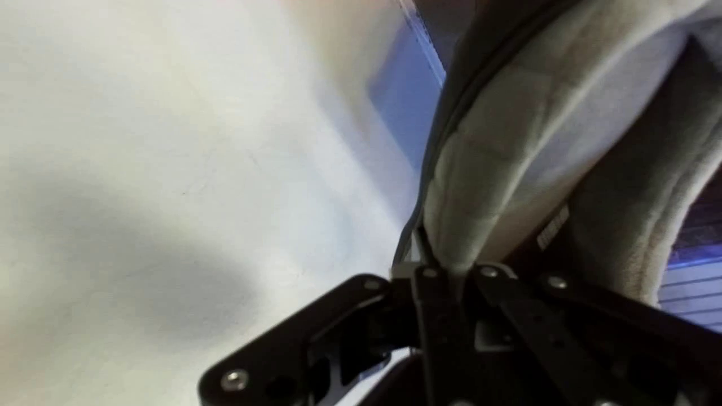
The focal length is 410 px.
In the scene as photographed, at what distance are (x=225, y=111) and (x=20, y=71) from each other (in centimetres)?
20.2

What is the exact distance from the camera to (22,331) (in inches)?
11.64

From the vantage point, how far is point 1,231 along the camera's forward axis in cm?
30.0

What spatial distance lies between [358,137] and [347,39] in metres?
0.220

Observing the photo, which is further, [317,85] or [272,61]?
[317,85]

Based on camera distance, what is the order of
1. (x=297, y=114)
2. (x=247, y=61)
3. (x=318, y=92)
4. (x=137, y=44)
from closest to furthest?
(x=137, y=44) < (x=247, y=61) < (x=297, y=114) < (x=318, y=92)

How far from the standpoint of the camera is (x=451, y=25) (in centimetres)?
125.0

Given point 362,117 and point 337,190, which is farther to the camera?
point 362,117

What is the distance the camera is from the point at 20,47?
1.112ft

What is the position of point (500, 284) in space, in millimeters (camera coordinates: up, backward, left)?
(-23, -121, -40)

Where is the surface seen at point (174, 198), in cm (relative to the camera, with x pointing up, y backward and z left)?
(0.7, -41.9, 19.1)

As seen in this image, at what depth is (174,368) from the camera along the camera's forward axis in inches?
14.84

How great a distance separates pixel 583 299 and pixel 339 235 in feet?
1.752

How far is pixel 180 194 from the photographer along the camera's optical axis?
0.425m

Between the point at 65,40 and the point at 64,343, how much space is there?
261 millimetres

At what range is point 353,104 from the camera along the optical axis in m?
0.782

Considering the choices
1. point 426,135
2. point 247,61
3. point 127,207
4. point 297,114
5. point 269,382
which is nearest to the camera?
point 269,382

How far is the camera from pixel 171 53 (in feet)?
1.512

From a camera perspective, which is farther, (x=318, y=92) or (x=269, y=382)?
(x=318, y=92)

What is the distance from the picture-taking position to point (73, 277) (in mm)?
329

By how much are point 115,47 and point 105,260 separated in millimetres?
211

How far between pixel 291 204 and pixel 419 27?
2.941 ft

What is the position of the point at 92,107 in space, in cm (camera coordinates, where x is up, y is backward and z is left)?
(8.9, -37.4, 24.5)
